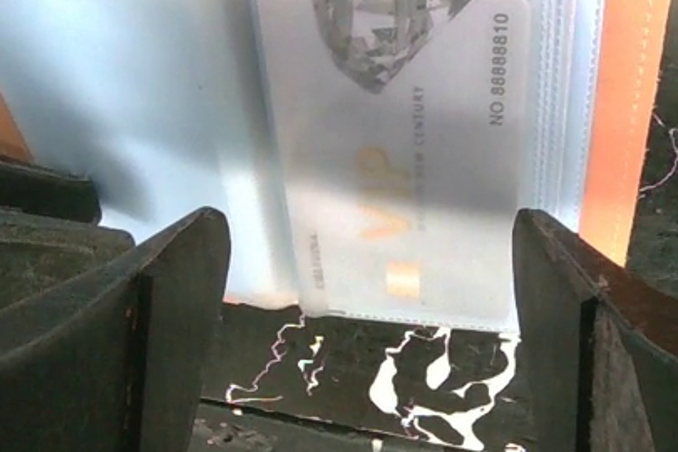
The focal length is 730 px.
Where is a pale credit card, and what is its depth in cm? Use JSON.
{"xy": [394, 66], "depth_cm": 14.7}
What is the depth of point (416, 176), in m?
0.16
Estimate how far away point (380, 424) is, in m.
0.23
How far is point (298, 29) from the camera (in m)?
0.15
